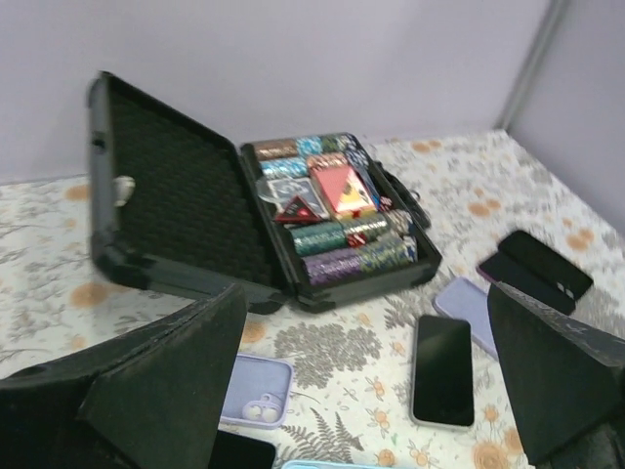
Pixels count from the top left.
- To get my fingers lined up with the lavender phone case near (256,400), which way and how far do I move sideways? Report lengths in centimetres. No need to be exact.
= left 12
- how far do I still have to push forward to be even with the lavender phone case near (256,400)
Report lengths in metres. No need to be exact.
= 0.07
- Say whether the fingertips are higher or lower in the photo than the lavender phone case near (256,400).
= higher
